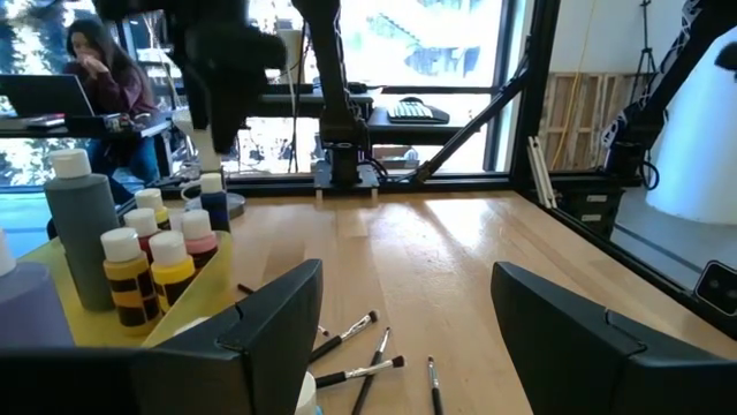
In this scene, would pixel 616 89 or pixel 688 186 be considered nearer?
pixel 688 186

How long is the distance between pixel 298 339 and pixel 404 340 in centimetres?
28.8

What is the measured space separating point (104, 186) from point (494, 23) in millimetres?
3627

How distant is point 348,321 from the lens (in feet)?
1.245

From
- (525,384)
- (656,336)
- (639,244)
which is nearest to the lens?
(656,336)

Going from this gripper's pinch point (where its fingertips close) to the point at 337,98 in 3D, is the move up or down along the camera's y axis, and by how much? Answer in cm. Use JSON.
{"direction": "up", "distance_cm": 21.2}

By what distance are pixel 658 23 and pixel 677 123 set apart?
903 millimetres

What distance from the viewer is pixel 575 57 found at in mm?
3179

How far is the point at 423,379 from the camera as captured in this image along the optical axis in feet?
1.010

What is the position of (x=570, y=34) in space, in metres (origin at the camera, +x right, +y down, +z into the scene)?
(1.668, -1.487, 3.100)

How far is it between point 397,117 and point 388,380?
996mm

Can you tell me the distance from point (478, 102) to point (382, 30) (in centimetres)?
110.4

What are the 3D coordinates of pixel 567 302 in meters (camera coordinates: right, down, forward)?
(0.041, 0.019, 0.077)

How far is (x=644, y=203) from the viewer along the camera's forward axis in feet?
10.589

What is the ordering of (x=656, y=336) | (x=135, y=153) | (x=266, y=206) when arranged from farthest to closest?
(x=135, y=153) > (x=266, y=206) > (x=656, y=336)

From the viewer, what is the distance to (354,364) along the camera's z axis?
323mm

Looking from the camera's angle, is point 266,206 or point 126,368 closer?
point 126,368

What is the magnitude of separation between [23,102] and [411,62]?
106.34 inches

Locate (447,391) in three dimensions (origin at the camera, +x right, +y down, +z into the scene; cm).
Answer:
(6.0, 14.4, 29.7)

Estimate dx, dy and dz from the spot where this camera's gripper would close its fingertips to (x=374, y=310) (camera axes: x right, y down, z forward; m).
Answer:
(-0.007, 0.084, 0.277)

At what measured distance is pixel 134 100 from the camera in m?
2.141

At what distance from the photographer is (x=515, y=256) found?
1.685 ft

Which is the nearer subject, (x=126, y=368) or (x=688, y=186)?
(x=126, y=368)

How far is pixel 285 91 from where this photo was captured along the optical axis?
117.5cm

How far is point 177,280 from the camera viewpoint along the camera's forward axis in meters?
0.324

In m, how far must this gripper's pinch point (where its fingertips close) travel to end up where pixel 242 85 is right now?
0.237

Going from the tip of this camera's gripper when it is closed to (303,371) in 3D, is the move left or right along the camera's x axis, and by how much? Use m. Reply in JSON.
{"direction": "left", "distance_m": 0.027}
